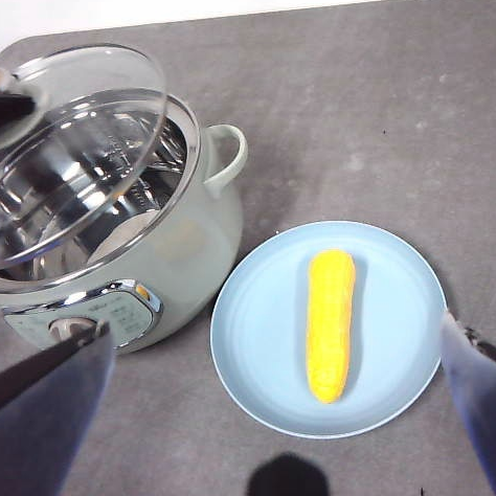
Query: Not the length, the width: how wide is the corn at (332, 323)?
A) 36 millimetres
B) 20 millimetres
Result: A) 36 millimetres
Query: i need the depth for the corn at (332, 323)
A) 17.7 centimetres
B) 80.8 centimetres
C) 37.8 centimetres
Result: C) 37.8 centimetres
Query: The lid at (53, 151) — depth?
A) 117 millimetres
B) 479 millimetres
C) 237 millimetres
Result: B) 479 millimetres
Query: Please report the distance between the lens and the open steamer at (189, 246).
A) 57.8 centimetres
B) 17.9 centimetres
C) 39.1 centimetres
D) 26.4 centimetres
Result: C) 39.1 centimetres
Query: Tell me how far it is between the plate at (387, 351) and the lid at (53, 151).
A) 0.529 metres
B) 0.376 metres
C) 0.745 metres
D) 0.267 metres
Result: B) 0.376 metres
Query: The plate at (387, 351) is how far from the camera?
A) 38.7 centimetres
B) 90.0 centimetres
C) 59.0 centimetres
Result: A) 38.7 centimetres
